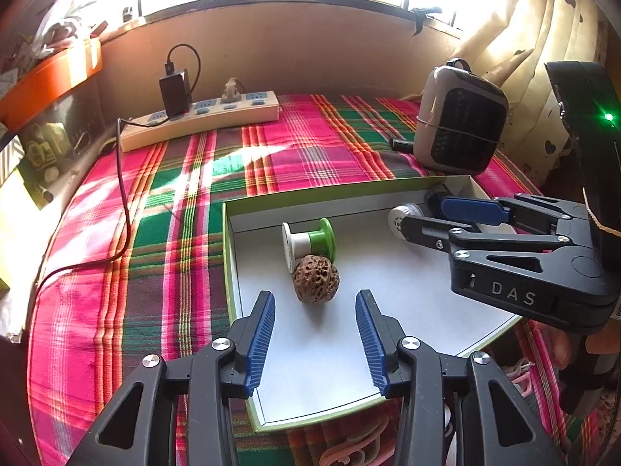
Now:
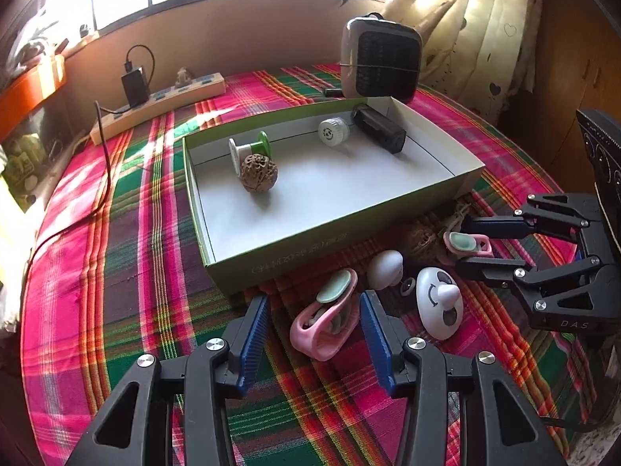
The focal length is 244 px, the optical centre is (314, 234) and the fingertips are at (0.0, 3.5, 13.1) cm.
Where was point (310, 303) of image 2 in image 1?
[340, 442]
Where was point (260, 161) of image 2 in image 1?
[322, 272]
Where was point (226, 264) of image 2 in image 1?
[276, 427]
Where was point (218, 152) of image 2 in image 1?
[265, 223]
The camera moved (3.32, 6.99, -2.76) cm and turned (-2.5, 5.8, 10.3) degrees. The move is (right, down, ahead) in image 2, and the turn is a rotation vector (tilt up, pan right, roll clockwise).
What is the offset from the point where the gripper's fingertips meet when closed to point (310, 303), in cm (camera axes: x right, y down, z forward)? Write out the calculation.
Match in image 1: (340, 442)
Lens distortion: too large to triangulate
Estimated depth ≈ 13.8 cm
Right of the camera = (x - centre x) · depth / focal length = (310 - 314) · 13.8 / 244 = -0.2 cm
Down from the camera = (y - centre y) · depth / focal length = (303 - 234) · 13.8 / 244 = 3.9 cm
From the fingertips = (right, down, depth) - fingertips = (-0.2, 3.9, 13.8) - (0.0, 3.5, 13.1) = (-0.2, 0.4, 0.7) cm
Between the fingers? maybe
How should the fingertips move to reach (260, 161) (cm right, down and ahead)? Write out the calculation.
Match in image 1: (322, 272)
Lens distortion: small
Corrected for the turn = (322, 272) rotated by (2.5, -5.8, -10.3) degrees = (303, 261)
Parallax in y = 261 - 161 = 100 px
Pixels from centre = 261 - 234 = 27 px
Depth = (focal length · move down - pixels from centre · move ahead) / parallax = (244 · 6.99 - 27 · (-2.76)) / 100 = (1705.56 - (-74.52)) / 100 = 1780.08 / 100 = 17.8 cm
Right of the camera ≈ -4.1 cm
Down from the camera ≈ -5.6 cm
From the fingertips = (right, down, depth) - fingertips = (-4.1, -5.6, 17.8) - (0.0, 3.5, 13.1) = (-4.1, -9.1, 4.7) cm
Between the fingers? no
